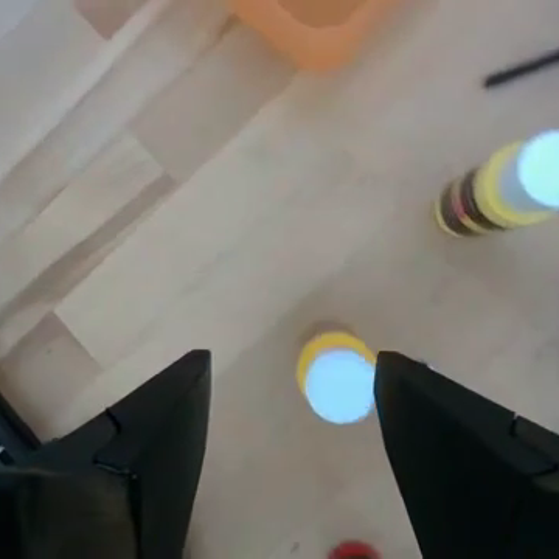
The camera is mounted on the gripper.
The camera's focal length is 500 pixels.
1. When the yellow paint bottle at pixel (x=539, y=176) is dragged toward the photo's centre, which side of it leads, right or left?
left
2. Which word, right or left, makes 'the yellow paint bottle at pixel (x=539, y=176) is not to the ___ of the gripper' false from the camera's view?
right
